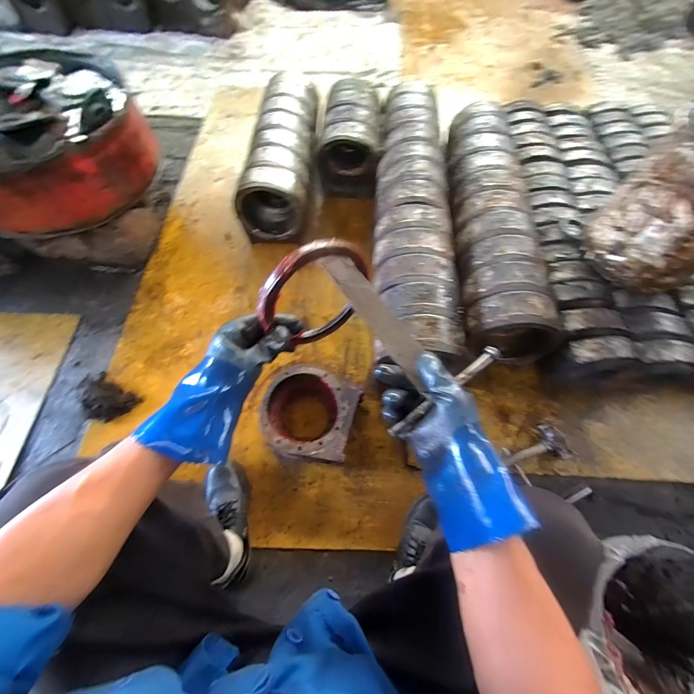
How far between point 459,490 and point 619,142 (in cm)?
143.1

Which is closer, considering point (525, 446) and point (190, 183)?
point (525, 446)

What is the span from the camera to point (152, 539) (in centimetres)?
38.4

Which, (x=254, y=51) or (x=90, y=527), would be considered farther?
(x=254, y=51)

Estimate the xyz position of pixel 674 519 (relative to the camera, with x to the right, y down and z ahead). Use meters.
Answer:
(0.804, 0.425, 0.780)

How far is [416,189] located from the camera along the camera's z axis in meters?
0.925

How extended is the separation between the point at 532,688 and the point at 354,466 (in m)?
0.561

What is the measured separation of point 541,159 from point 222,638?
1422 millimetres

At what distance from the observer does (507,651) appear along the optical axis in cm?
27.6

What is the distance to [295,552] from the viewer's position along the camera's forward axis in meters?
0.720

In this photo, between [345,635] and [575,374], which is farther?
[575,374]

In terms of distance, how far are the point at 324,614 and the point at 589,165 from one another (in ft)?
4.619

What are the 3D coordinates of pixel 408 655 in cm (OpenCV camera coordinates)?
(7.9, 39.8, 40.7)

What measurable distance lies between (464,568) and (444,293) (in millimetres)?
606

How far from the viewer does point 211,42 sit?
1.633 metres

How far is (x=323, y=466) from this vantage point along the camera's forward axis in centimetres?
80.1

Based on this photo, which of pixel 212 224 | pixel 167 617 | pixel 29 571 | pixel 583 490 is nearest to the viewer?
pixel 29 571

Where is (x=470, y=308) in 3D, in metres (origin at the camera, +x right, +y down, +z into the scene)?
(0.324, -0.101, 0.830)

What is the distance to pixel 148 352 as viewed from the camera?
0.935 m

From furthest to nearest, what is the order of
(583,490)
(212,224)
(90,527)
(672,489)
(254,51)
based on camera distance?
1. (254,51)
2. (212,224)
3. (672,489)
4. (583,490)
5. (90,527)

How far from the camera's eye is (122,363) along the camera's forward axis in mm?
892

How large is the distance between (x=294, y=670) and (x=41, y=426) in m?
0.852

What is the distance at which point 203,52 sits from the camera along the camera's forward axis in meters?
1.586
